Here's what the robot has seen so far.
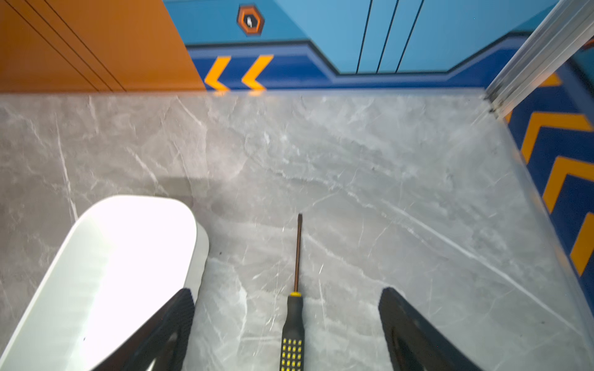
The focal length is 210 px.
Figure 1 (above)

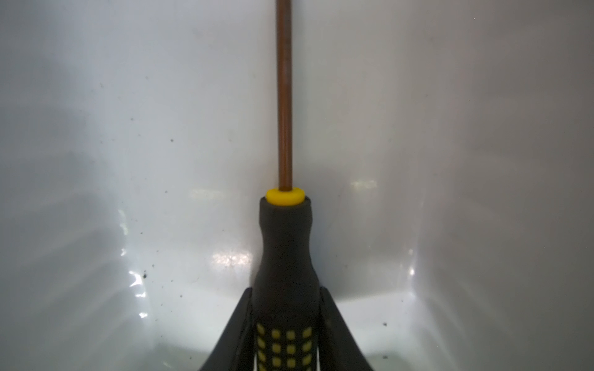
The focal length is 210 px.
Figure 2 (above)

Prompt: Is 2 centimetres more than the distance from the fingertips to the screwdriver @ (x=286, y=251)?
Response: No.

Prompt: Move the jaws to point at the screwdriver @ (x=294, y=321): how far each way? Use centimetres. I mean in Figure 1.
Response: Right by 0.1 centimetres; down by 14.6 centimetres.

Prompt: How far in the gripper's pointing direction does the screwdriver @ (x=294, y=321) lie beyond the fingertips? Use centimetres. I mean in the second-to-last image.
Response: 8.3 centimetres.

